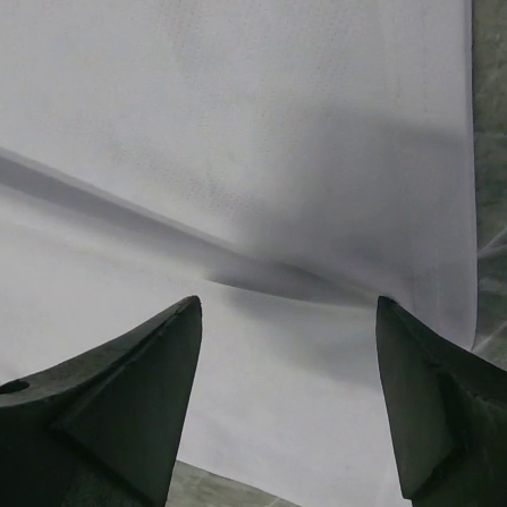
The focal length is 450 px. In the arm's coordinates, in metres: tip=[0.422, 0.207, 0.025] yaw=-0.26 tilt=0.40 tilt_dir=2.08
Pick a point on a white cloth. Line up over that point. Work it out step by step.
White cloth: pixel (252, 146)
Where the gripper would land: (295, 290)
Offset right in the image ≈ -0.013 m
Offset up in the image ≈ 0.051 m
Image right, in the arm's axes = (cos(yaw), sin(yaw)) = (cos(-0.26), sin(-0.26)) = (0.966, -0.257)
Image up, in the arm's axes = (-sin(yaw), cos(yaw)) = (0.257, 0.966)
Move = offset right × image right + offset up × image up = -0.013 × (0.966, -0.257) + 0.051 × (0.257, 0.966) = (0.001, 0.053) m
New position = tip + move = (0.422, 0.207) + (0.001, 0.053) = (0.423, 0.260) m
Length of the move = √(0.001² + 0.053²) = 0.053 m
Lined up before the move (within 0.02 m)? 0.053 ≥ 0.02, so no
